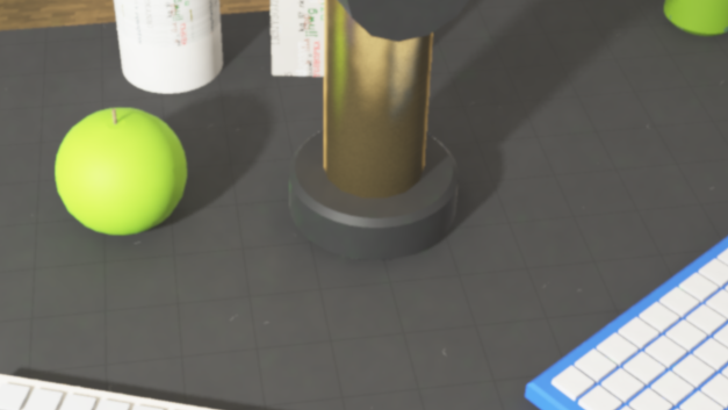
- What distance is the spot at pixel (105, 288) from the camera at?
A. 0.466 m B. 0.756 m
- B. 0.756 m
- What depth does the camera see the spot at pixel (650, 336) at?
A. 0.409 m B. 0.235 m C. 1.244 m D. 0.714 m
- D. 0.714 m
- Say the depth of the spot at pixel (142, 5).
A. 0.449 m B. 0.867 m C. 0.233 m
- B. 0.867 m
